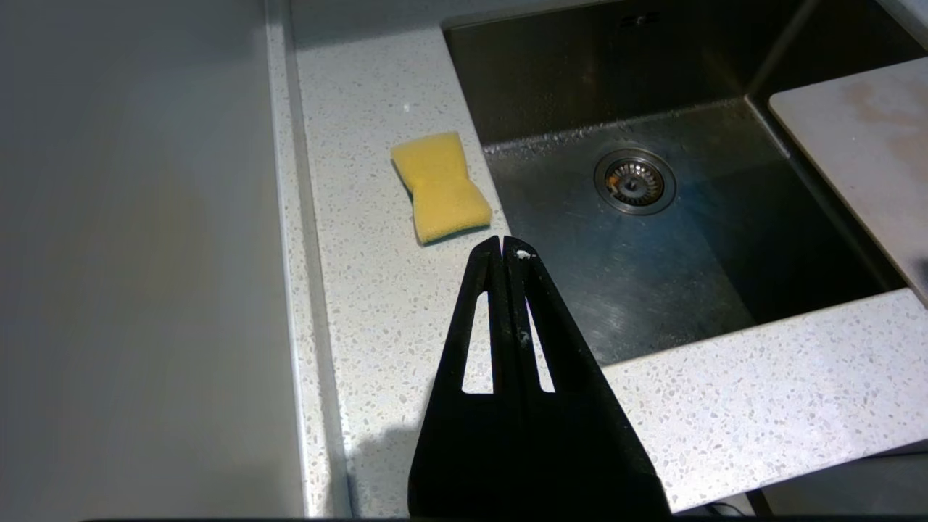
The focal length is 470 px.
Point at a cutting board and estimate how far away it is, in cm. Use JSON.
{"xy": [852, 117], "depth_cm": 44.1}
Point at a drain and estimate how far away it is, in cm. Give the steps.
Location: (636, 183)
Opposite edges: (595, 181), (674, 181)
Size in pixels = 674 - 595 = 79 px
Actual size ≈ 11.4 cm
Distance from the camera = focal length × actual size / size in pixels = 470 × 11.4 / 79 = 67.8 cm
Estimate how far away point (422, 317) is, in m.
0.382
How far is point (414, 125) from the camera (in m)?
0.474
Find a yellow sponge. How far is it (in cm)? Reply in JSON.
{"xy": [449, 204], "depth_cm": 40.1}
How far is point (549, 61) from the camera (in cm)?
62.0
